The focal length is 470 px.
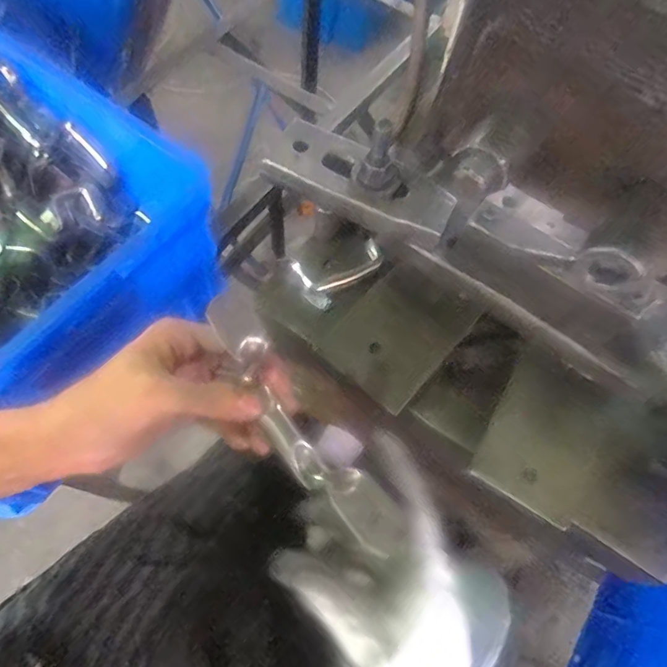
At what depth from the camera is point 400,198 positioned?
0.376 metres

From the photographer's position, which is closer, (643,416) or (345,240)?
(643,416)

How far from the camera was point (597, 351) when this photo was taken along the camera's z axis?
0.359m

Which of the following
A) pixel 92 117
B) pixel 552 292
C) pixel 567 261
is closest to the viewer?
pixel 567 261

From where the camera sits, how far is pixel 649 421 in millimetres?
345

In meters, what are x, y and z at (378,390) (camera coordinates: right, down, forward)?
(0.034, 0.042, 0.352)

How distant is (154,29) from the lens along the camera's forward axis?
2.791 ft

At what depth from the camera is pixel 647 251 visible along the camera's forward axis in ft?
0.663

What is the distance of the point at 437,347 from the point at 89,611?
33.6cm

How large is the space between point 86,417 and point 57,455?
0.100 feet

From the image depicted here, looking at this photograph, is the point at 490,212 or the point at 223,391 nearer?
the point at 223,391

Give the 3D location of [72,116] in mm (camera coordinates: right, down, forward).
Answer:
(-281, -234, 510)

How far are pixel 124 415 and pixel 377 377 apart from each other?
0.615ft

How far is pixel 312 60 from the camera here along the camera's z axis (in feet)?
3.535

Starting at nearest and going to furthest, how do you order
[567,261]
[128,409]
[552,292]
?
[128,409] → [567,261] → [552,292]

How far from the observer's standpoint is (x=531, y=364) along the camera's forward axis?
36.9 cm

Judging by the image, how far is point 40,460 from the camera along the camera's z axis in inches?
9.26

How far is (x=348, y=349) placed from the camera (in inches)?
14.43

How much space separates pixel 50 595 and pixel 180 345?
0.287 meters

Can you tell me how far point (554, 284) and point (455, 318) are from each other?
8.0 centimetres

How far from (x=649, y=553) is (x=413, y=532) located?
0.223 m

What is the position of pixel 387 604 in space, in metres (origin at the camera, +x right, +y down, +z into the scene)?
(0.023, 0.118, 0.207)

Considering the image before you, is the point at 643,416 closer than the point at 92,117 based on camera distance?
Yes
